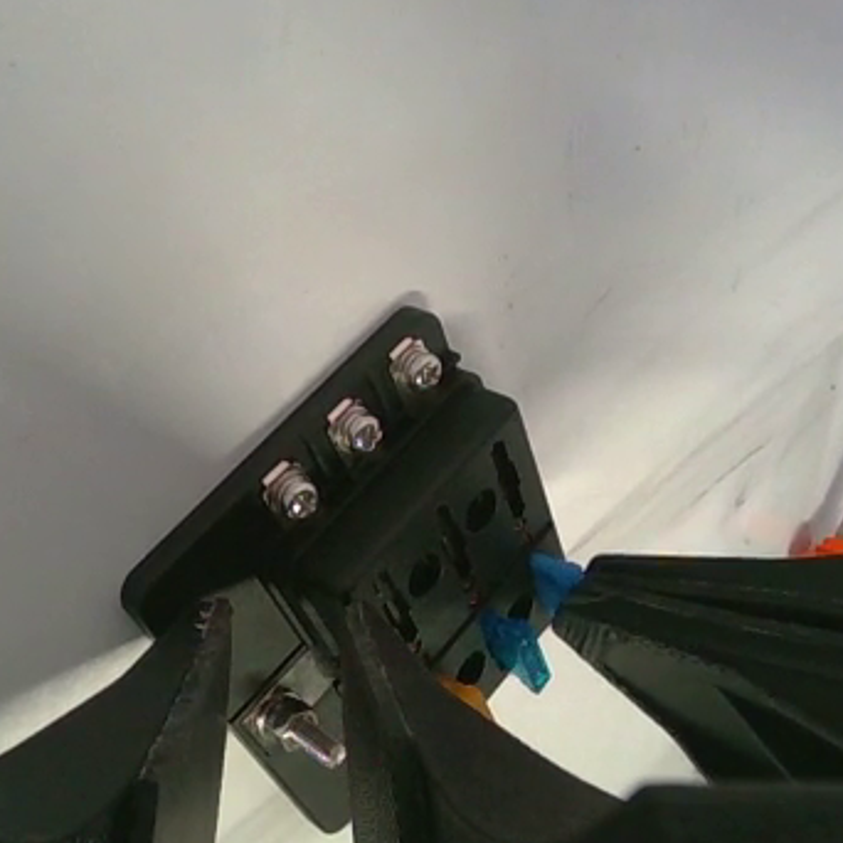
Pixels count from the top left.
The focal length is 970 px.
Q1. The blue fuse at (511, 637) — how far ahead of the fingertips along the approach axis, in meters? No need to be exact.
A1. approx. 0.01 m

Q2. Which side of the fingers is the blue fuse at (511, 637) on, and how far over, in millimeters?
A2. 48 mm to the right

